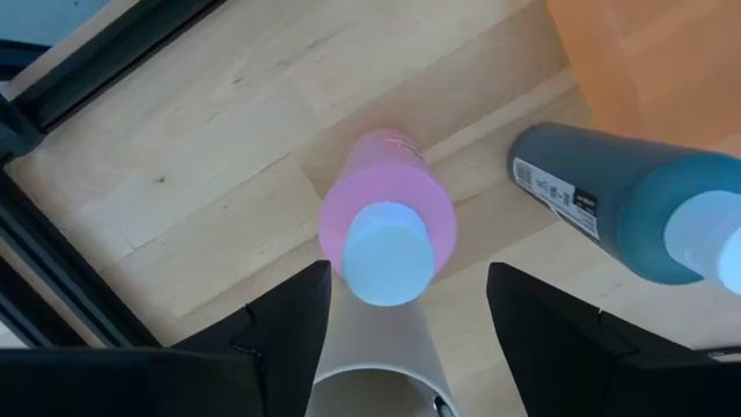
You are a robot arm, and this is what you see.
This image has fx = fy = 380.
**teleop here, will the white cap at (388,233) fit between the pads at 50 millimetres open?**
Yes.

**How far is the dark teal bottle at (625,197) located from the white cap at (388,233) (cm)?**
9.3

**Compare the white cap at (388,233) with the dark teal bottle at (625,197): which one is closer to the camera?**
white cap

